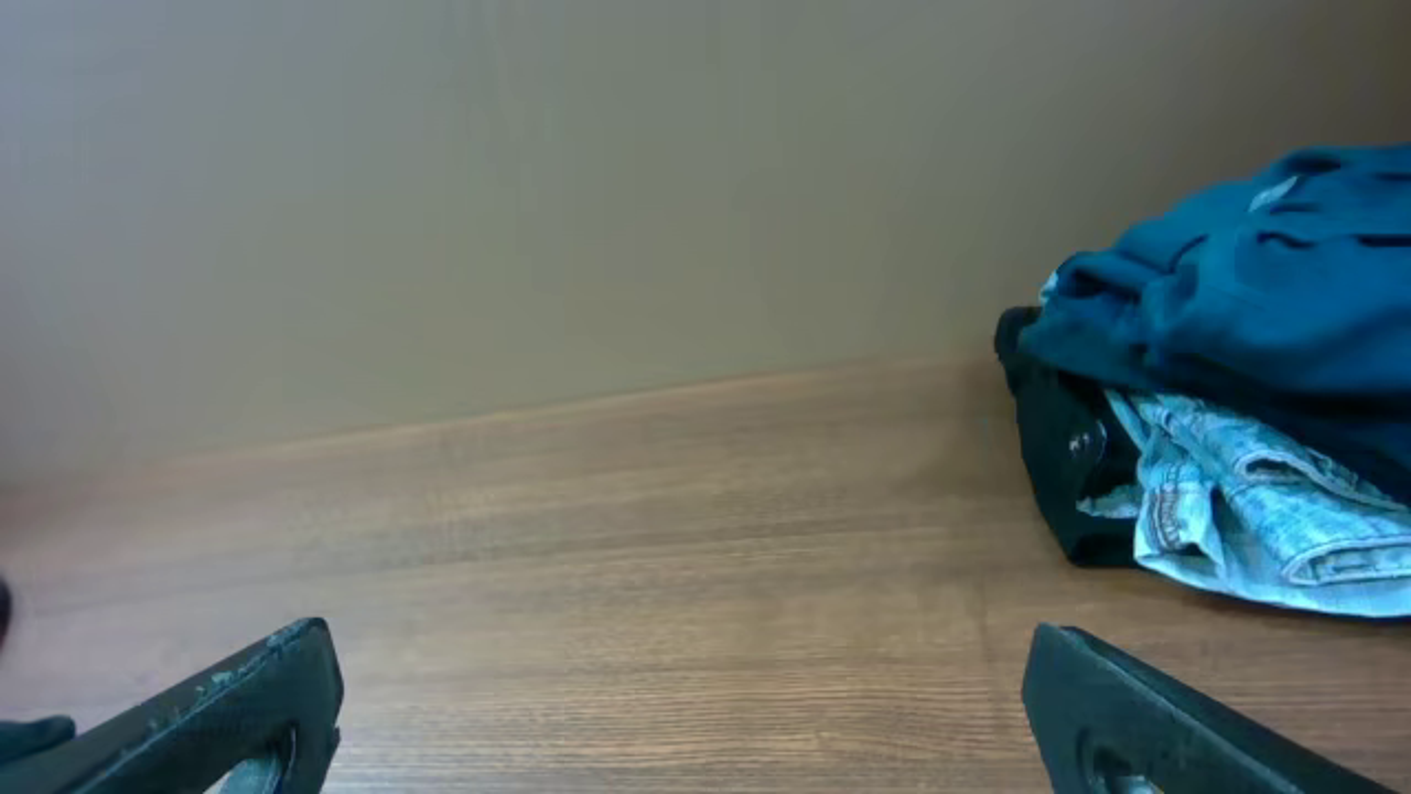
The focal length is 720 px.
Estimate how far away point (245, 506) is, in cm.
60.5
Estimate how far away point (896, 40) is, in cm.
49.6
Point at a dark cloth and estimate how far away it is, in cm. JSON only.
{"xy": [1074, 444], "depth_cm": 38.0}
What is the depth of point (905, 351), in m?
0.608
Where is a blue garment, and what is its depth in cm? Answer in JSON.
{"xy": [1266, 528], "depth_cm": 28.7}
